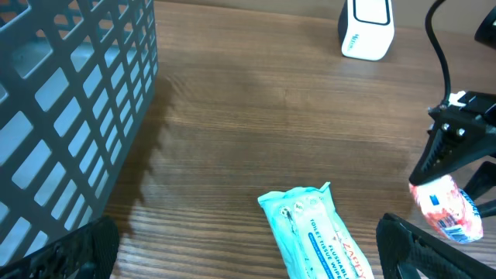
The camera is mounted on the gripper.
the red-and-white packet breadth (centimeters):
4.5
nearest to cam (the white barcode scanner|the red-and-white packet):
red-and-white packet
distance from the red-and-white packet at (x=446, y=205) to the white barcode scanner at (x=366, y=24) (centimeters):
36.5
